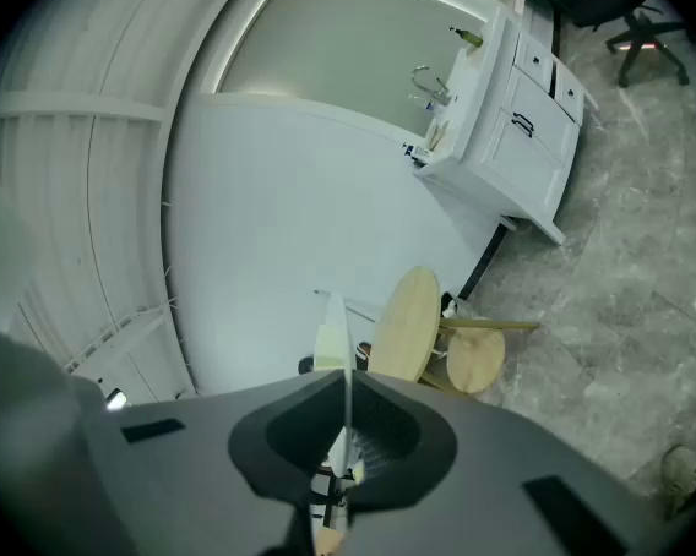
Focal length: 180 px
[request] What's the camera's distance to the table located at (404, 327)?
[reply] 64.9 cm.
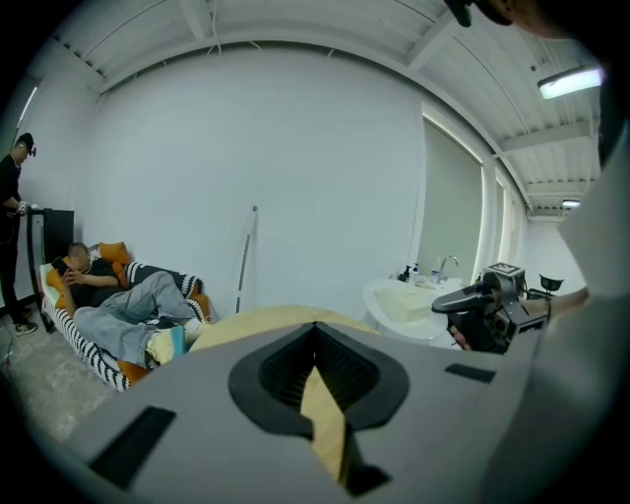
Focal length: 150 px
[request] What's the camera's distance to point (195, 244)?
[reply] 81.8 cm.
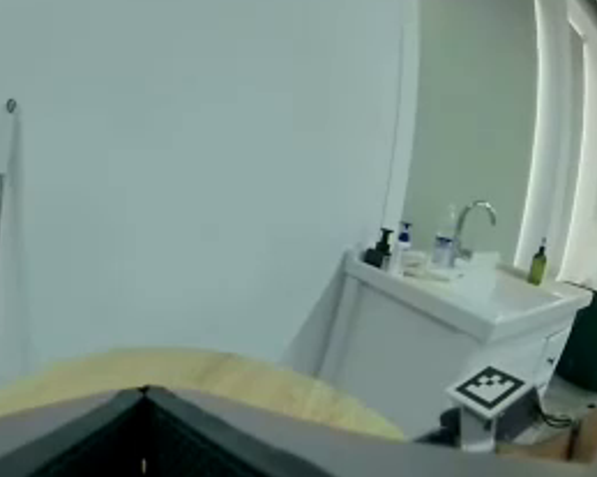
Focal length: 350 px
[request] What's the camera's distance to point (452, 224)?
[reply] 136.9 cm.
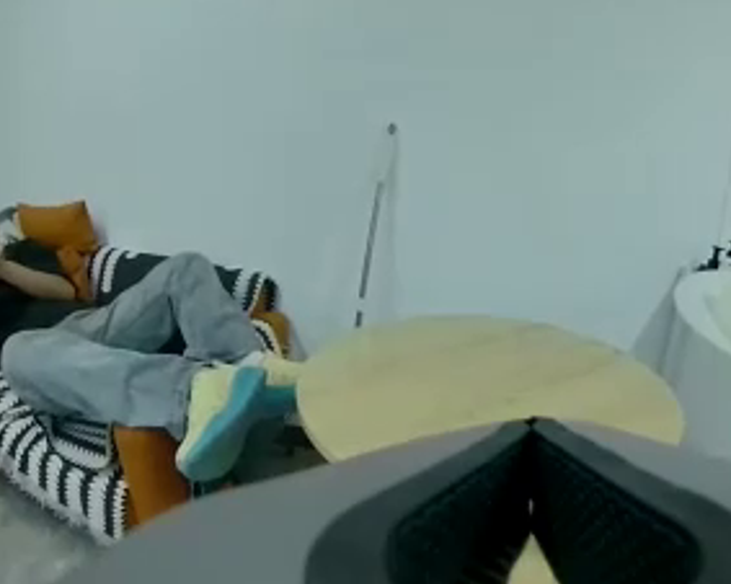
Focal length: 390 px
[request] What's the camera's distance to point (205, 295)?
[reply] 106.8 cm.
